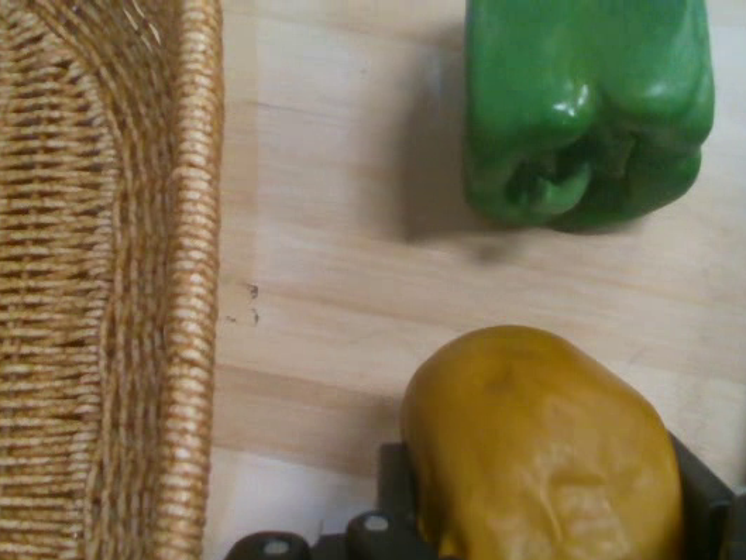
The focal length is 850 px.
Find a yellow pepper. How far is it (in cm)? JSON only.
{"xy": [546, 466], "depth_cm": 15.1}
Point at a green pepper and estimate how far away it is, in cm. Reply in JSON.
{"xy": [584, 105], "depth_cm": 20.5}
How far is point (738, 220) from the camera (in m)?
0.26
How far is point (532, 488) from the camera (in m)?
0.15
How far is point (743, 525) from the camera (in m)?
0.13
